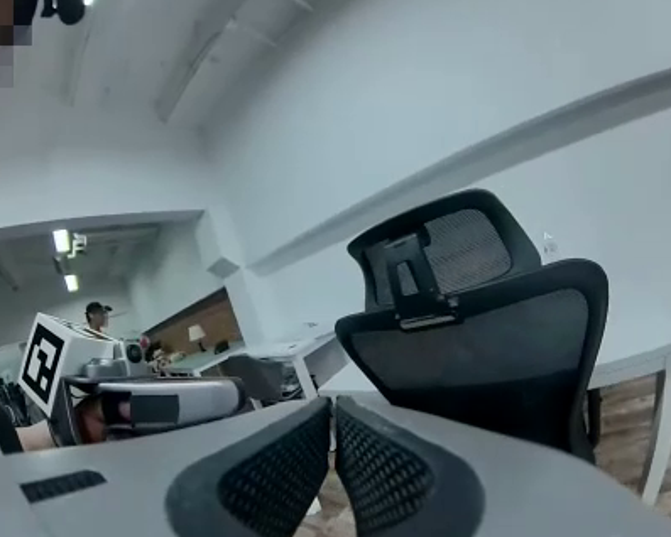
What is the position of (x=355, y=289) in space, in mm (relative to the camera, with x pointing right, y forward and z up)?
(135, 1686, -141)

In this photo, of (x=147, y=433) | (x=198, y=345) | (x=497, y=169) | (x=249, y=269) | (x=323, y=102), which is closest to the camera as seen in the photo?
(x=147, y=433)

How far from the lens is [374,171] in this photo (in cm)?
138.4

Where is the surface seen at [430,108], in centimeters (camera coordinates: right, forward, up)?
(48.1, 113.3, 81.5)

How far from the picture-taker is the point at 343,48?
1310 millimetres

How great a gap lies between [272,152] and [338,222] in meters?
0.766

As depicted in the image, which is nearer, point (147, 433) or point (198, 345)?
point (147, 433)

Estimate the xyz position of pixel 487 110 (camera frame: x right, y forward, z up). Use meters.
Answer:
(0.716, 0.985, 0.746)

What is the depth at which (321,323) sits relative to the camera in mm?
1921

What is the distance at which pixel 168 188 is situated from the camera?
1963 millimetres

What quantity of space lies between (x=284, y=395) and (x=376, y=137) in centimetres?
169.2

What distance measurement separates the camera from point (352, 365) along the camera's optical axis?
36.95 inches

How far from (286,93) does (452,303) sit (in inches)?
74.43

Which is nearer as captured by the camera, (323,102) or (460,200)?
(460,200)

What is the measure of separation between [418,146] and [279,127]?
41.48 inches

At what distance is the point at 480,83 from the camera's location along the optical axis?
3.167 feet

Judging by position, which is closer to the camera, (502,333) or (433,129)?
(502,333)

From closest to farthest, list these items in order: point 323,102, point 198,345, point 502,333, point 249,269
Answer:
1. point 502,333
2. point 323,102
3. point 249,269
4. point 198,345

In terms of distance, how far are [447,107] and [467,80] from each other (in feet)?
0.566

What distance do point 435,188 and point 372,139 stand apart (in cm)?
44.9

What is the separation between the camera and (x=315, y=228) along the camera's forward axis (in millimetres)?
1706

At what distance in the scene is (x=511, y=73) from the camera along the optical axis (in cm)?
87.5

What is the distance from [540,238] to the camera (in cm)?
101.6
